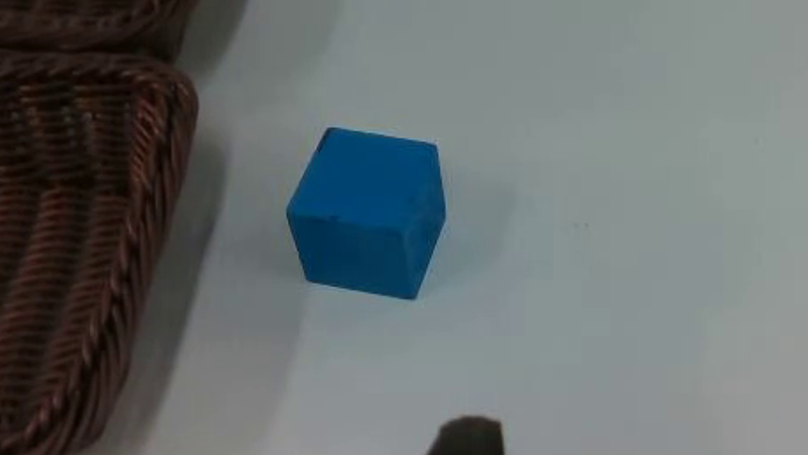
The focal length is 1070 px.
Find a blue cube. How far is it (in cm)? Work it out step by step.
Pixel: (366, 211)
Edges: (352, 287), (379, 136)
Apparent size = √((379 − 352)² + (287 − 136)²) = 153 px
Physical size ≈ 6.7 cm
Depth = focal length × physical size / apparent size = 1070 × 6.7 / 153 = 46.9 cm
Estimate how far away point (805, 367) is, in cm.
44.5
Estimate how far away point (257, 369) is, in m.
0.447
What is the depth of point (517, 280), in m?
0.474
